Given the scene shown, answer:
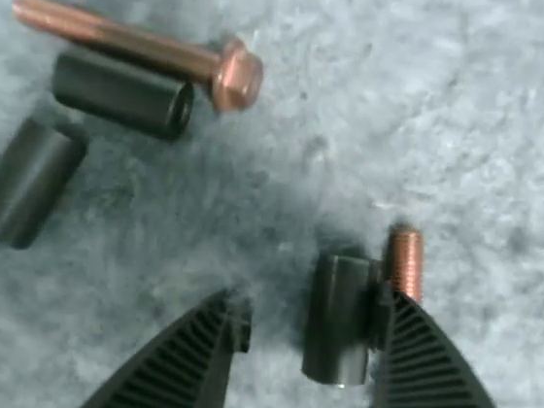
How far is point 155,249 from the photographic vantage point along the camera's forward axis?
12.9 centimetres

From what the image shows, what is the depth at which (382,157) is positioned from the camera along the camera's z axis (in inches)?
5.14

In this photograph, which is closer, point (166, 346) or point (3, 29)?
point (166, 346)

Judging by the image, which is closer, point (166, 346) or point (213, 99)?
point (166, 346)

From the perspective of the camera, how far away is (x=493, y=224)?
129mm

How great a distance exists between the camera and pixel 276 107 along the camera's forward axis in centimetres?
13.2

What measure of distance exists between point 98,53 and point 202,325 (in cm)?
7.9

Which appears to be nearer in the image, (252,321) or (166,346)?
(166,346)

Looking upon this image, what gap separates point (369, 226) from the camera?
12.9 centimetres

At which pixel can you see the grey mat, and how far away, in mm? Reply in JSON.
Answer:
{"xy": [510, 116], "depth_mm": 132}

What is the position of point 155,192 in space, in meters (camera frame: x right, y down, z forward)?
(-0.034, -0.003, 0.130)

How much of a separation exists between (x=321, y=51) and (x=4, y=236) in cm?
10.3

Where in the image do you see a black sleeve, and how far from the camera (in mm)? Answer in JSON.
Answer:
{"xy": [340, 321], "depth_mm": 109}

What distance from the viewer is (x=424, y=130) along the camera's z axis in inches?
5.17

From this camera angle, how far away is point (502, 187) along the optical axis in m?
0.130

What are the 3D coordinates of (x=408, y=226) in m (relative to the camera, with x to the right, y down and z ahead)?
(0.040, 0.007, 0.128)

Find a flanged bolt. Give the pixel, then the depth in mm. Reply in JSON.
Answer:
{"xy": [129, 41], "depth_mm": 125}

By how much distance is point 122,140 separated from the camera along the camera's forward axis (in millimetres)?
132

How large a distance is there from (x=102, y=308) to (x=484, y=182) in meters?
0.118

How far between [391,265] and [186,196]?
2.51 inches
